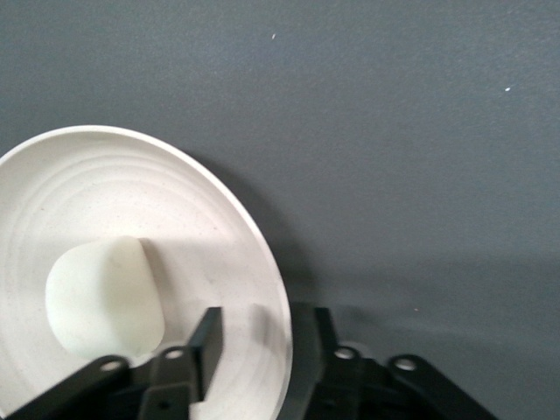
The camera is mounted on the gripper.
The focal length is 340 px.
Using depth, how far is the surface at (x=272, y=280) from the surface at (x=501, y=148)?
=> 12.4 centimeters
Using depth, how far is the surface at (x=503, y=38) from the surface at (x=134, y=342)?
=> 22.5 centimeters
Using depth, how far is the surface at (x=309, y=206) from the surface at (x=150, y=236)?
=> 9.0 centimeters
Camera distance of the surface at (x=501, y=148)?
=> 15.6 centimeters
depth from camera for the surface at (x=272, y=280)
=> 16.3 centimeters
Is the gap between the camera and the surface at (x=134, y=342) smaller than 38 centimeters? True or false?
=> True
